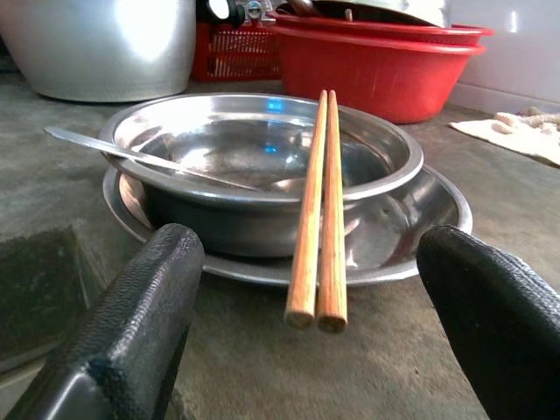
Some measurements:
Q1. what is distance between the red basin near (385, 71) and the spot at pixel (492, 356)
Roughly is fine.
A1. approximately 352 millimetres

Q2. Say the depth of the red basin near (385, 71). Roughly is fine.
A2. approximately 369 millimetres

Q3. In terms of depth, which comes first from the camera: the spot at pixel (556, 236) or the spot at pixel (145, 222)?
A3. the spot at pixel (145, 222)

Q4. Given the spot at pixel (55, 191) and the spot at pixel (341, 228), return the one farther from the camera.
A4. the spot at pixel (55, 191)

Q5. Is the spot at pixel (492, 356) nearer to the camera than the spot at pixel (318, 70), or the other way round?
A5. the spot at pixel (492, 356)

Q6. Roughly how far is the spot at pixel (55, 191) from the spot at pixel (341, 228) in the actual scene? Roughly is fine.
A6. approximately 190 millimetres

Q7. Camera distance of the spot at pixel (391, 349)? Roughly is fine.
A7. approximately 133 millimetres

